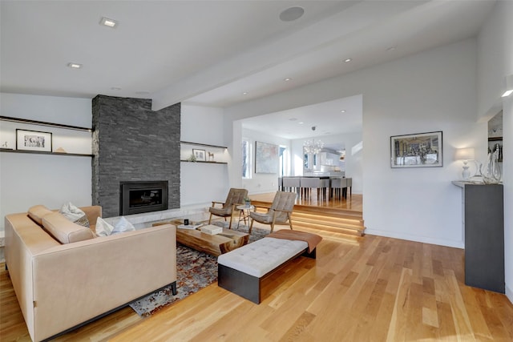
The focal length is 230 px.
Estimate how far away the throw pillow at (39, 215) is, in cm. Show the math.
Opposite edges: (44, 206), (32, 220)
Actual span ≈ 22.2 cm
Apparent span = √((44 - 32)² + (220 - 206)²) = 18 px
Distance from the camera = focal length × actual span / apparent span = 230 × 22.2 / 18 = 283.7 cm
